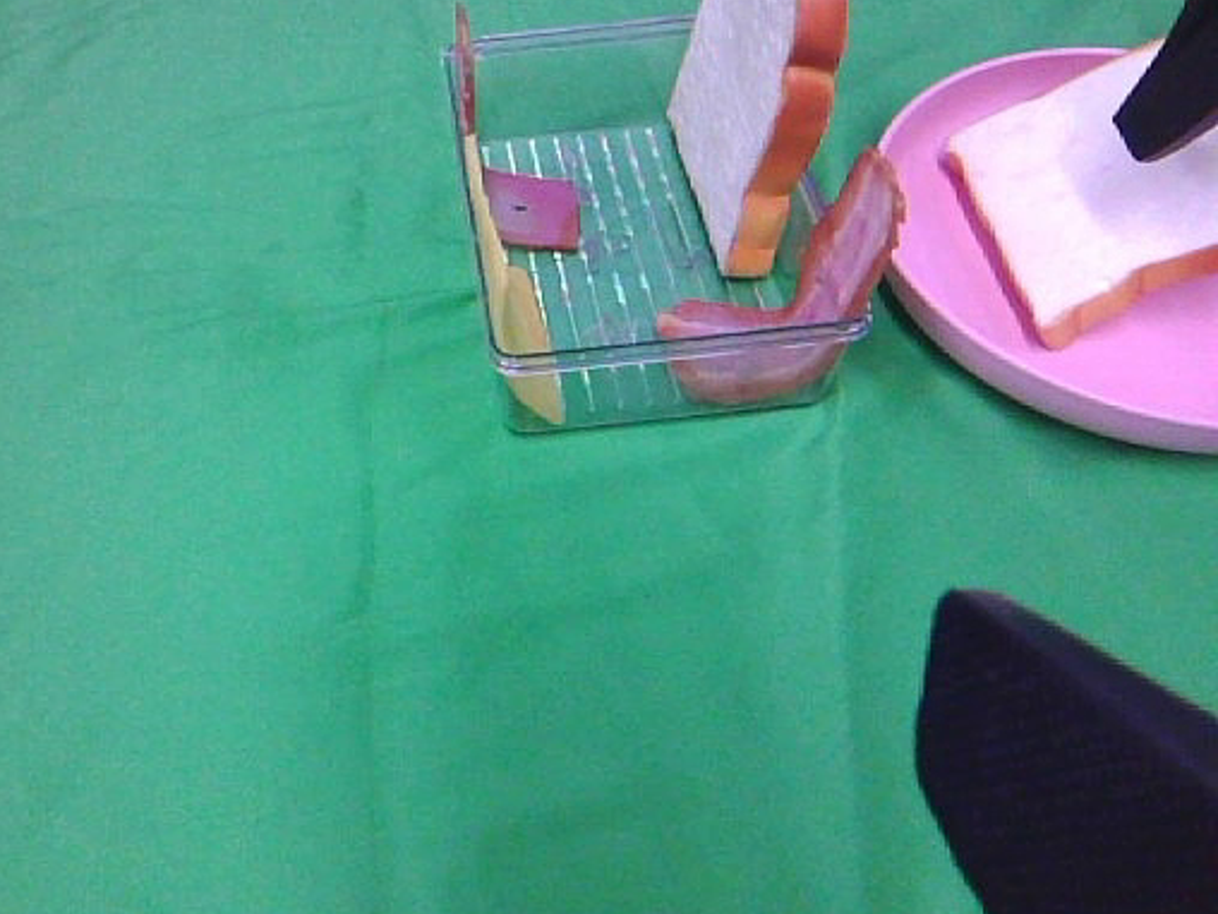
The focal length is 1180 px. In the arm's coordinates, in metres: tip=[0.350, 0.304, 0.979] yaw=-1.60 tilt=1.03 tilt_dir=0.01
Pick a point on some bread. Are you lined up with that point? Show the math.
Bread: at (1092, 229)
Going straight down, the gripper lands: below the picture
Error right in the picture ≈ 0.242 m
Error up in the picture ≈ 0.278 m
Picture right, in the arm's axes = (cos(yaw), sin(yaw)) = (cos(-1.60), sin(-1.60)) = (-0.029, -1.000)
Picture up, in the arm's axes = (-sin(yaw), cos(yaw)) = (1.000, -0.029)
Move = error right · picture right + error up · picture up = 0.242 · (-0.029, -1.000) + 0.278 · (1.000, -0.029) = (0.271, -0.250) m
New position = tip + move = (0.350, 0.304) + (0.271, -0.250) = (0.621, 0.054) m
Length of the move = √(0.271² + (-0.250)²) = 0.369 m
Lined up (within 0.02 m)? 0.369 ≥ 0.02, so no
